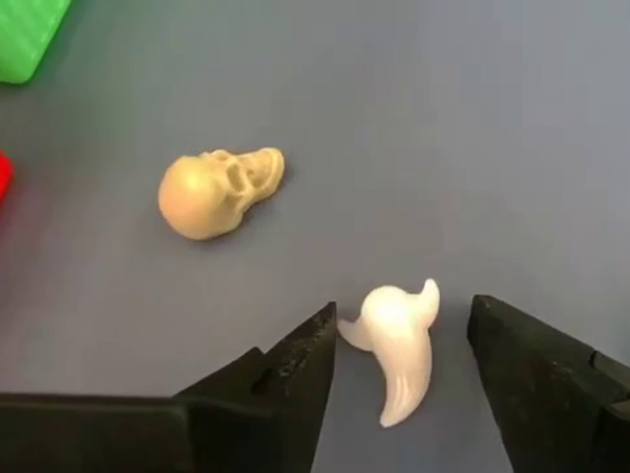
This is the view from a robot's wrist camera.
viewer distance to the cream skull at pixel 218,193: 112 mm
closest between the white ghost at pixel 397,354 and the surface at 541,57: The white ghost at pixel 397,354
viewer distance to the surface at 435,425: 105 mm
